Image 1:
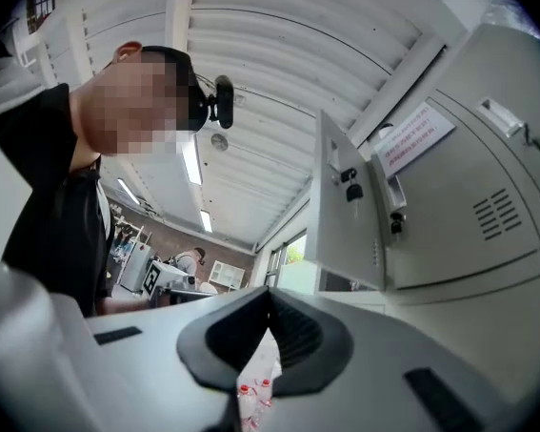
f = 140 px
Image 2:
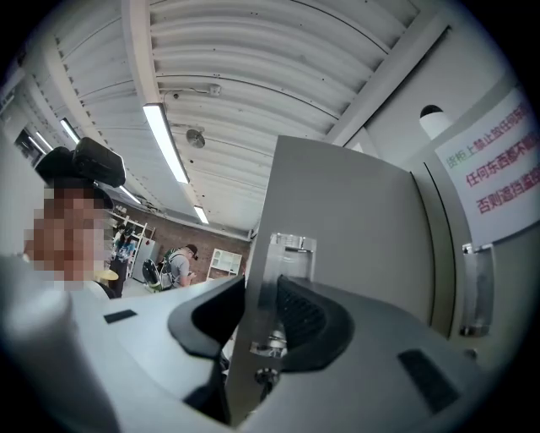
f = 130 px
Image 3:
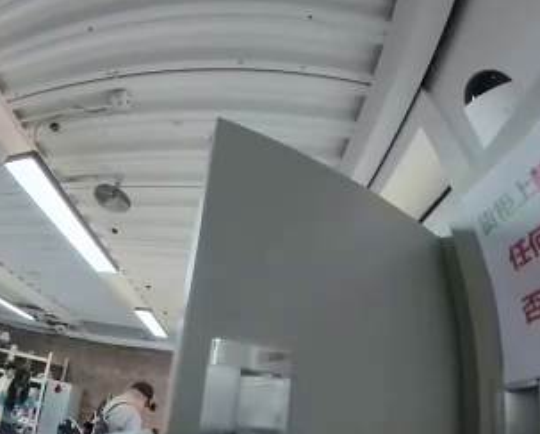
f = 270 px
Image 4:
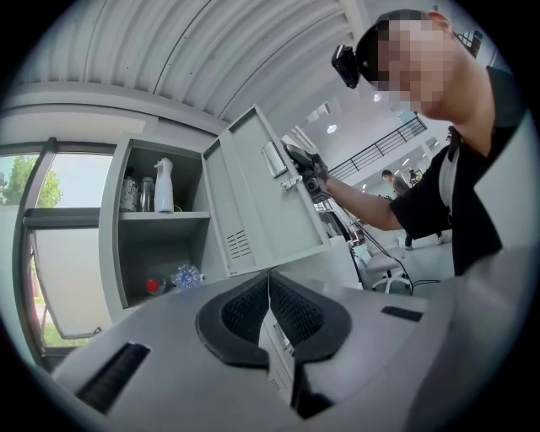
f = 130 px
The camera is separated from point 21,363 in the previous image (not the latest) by 3.14 m.
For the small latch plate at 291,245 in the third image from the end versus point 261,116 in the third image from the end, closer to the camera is the small latch plate at 291,245 in the third image from the end.
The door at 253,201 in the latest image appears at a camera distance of 0.30 m.
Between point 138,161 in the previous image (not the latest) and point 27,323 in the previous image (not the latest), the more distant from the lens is point 27,323 in the previous image (not the latest).
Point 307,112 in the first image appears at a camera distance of 1.25 m.
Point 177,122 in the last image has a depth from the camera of 0.93 m.
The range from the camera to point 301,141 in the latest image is 5.12 m.
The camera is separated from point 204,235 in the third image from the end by 4.42 m.
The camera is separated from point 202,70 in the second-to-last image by 1.21 m.
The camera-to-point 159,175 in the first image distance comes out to 2.76 m.
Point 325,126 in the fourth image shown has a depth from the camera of 4.95 m.
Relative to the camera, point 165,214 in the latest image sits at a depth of 0.30 m.
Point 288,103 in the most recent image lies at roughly 1.22 m from the camera.
